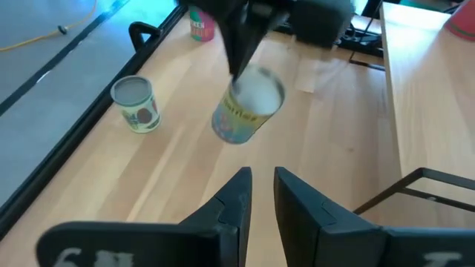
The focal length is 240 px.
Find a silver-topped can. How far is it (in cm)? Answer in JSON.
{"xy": [251, 102], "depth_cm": 27.8}
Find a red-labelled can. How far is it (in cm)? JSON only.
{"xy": [461, 22], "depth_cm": 42.0}
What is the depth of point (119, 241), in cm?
3.6
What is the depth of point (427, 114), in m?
0.32
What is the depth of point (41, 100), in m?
1.55
